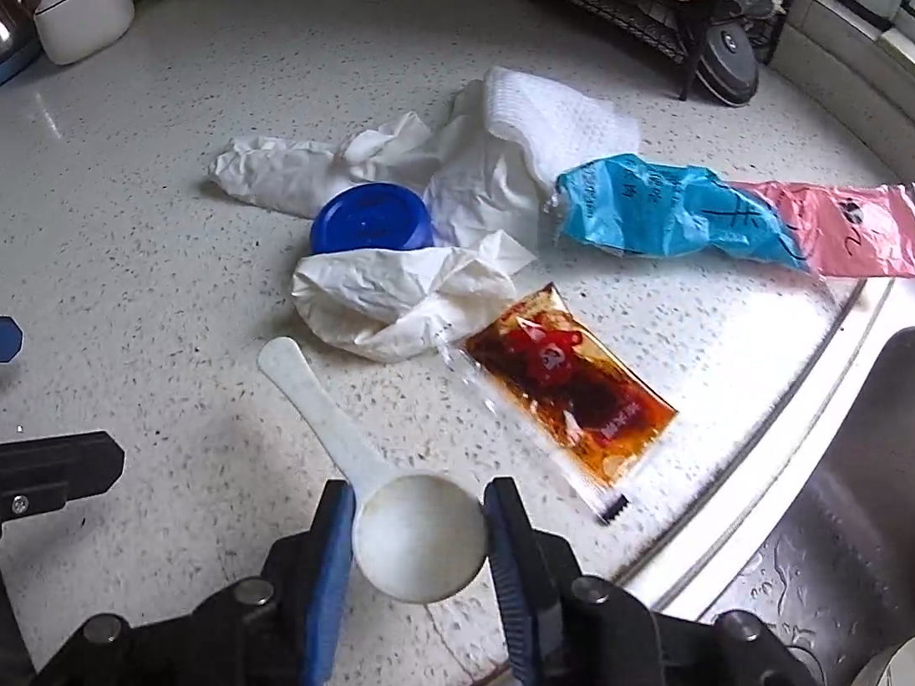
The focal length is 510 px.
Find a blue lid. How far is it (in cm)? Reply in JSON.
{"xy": [368, 216], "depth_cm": 16.4}
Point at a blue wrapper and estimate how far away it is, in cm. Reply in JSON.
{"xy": [658, 208], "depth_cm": 16.0}
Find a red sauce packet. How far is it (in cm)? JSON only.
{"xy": [572, 383], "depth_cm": 15.5}
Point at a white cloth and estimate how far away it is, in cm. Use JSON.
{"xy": [548, 127], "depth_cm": 17.0}
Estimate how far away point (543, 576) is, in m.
0.08
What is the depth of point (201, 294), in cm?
17.9
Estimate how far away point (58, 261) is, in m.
0.19
